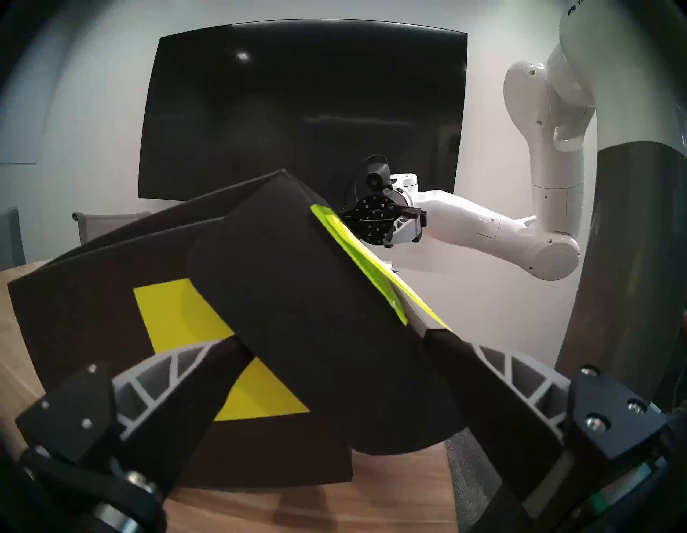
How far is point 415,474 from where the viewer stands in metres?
0.200

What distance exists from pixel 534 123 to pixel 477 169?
97.2 cm

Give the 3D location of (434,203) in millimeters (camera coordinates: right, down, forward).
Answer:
(170, -110, 470)

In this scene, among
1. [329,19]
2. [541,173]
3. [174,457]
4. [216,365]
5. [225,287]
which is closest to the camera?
[174,457]

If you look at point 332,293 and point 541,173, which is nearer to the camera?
point 332,293

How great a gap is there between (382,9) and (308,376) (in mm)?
1711

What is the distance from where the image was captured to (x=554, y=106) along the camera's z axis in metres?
0.306

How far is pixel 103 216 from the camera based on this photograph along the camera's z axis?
3.150 feet

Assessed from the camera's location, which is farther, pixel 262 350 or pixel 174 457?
pixel 262 350

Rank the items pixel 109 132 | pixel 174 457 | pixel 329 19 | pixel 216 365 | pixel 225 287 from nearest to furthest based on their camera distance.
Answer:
pixel 174 457 → pixel 216 365 → pixel 225 287 → pixel 329 19 → pixel 109 132

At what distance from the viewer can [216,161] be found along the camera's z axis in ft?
4.056

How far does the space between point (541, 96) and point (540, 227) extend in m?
0.219

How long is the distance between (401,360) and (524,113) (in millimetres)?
444

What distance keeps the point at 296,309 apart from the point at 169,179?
1.537m

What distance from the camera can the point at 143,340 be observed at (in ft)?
0.389

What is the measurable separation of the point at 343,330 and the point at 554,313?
172.0 centimetres

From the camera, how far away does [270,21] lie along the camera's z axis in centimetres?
109.6

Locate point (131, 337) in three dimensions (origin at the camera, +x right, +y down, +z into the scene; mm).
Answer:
(-108, 37, 119)

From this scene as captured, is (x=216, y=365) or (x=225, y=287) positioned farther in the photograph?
(x=225, y=287)

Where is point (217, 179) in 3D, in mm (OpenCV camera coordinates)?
(-620, -423, 1251)

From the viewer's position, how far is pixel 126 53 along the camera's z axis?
1.270 meters

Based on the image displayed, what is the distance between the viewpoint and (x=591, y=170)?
1139 mm

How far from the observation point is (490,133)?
3.859 ft
